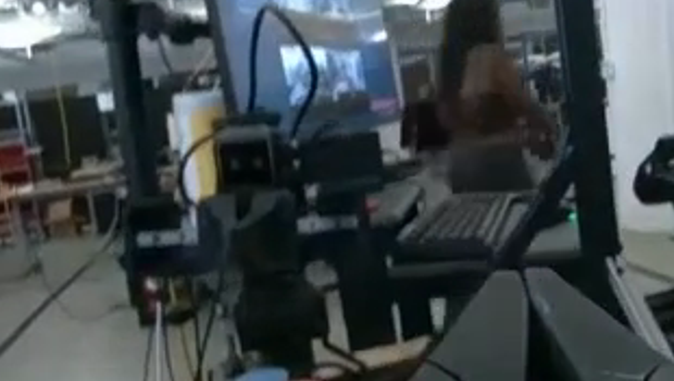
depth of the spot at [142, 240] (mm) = 576
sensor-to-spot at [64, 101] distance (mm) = 5091
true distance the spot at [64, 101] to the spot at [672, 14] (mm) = 3973
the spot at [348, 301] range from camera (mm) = 1081
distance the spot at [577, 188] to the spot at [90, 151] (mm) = 4831
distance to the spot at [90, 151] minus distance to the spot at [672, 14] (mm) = 1398
